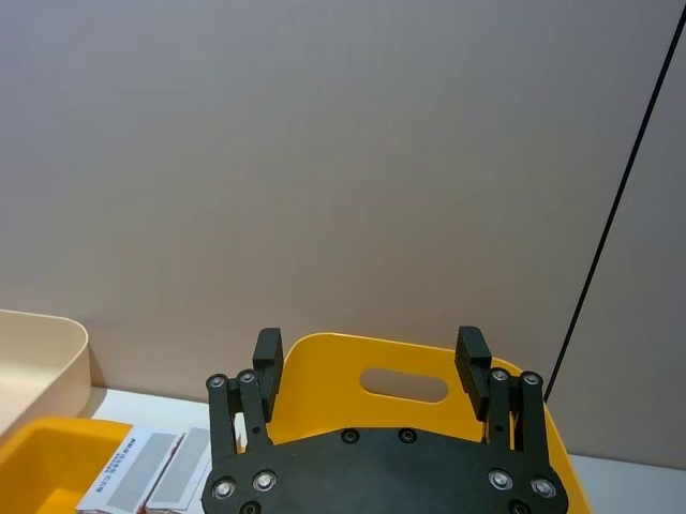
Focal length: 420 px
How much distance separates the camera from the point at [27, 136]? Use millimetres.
Around 350 millimetres.

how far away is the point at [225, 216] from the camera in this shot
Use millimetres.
Depth: 359 millimetres.

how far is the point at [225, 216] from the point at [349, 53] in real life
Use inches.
roughly 6.5 inches

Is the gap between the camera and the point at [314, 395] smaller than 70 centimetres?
yes

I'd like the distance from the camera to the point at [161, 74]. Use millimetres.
Looks like 317 millimetres.

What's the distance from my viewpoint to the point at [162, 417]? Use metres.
I'd estimate 0.429 metres.

